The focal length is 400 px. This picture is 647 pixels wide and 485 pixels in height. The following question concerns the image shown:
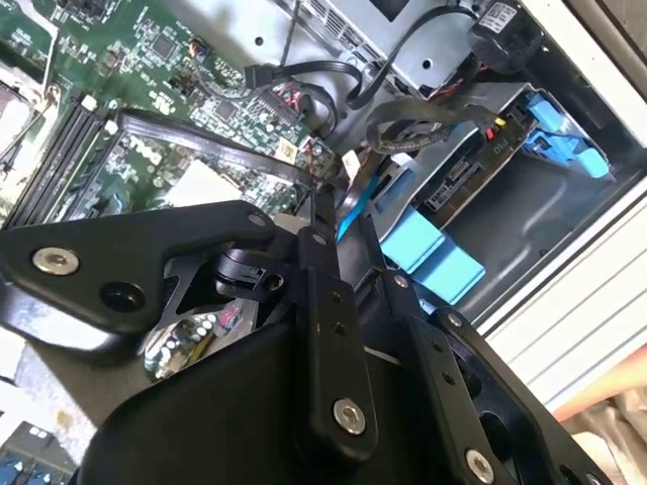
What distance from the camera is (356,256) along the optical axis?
0.137 metres

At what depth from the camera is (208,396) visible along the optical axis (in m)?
0.064

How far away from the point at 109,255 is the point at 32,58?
0.294m

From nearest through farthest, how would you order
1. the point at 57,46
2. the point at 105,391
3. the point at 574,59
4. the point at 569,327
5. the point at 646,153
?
1. the point at 105,391
2. the point at 574,59
3. the point at 646,153
4. the point at 57,46
5. the point at 569,327

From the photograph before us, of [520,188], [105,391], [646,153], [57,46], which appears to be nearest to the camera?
[105,391]

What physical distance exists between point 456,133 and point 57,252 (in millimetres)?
185

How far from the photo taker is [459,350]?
0.352 feet

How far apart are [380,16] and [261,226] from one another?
0.159 m

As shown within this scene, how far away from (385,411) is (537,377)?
17.06 inches

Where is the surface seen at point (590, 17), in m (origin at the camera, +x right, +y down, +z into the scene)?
(0.101, -0.084, 0.149)

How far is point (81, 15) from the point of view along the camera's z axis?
0.271 meters

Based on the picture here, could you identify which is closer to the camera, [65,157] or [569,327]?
[65,157]

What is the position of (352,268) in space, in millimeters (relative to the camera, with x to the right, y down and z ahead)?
(10, 9, 136)

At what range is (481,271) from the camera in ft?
0.666

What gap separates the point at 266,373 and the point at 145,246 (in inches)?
1.38

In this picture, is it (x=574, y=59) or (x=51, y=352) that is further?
(x=574, y=59)

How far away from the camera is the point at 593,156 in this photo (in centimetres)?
17.7

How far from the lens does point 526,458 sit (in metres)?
0.083

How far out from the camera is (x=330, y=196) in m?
0.152

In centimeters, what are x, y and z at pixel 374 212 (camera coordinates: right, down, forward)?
(3.0, -1.7, 23.0)

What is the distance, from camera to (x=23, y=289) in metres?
0.061

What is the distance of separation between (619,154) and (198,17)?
0.275 meters

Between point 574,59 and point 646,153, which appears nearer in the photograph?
point 574,59
